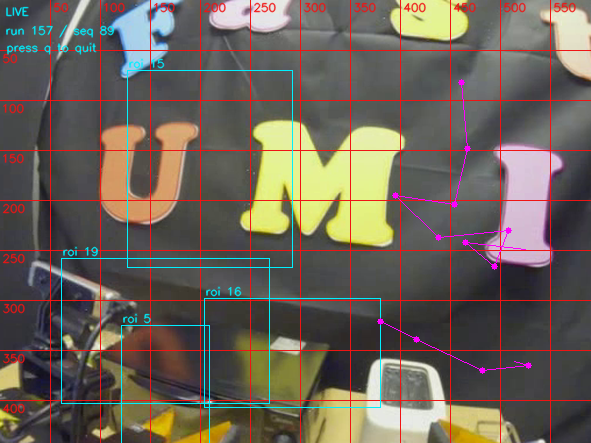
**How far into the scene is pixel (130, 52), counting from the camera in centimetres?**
89.7 cm

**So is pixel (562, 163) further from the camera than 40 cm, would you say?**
yes

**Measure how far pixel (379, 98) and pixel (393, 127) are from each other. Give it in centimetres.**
8.6 cm

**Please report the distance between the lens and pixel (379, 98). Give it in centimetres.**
78.9 cm

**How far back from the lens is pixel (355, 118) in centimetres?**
80.4 cm

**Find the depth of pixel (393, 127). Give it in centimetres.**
78.3 cm

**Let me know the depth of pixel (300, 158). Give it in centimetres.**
83.7 cm

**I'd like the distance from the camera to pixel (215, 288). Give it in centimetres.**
85.6 cm

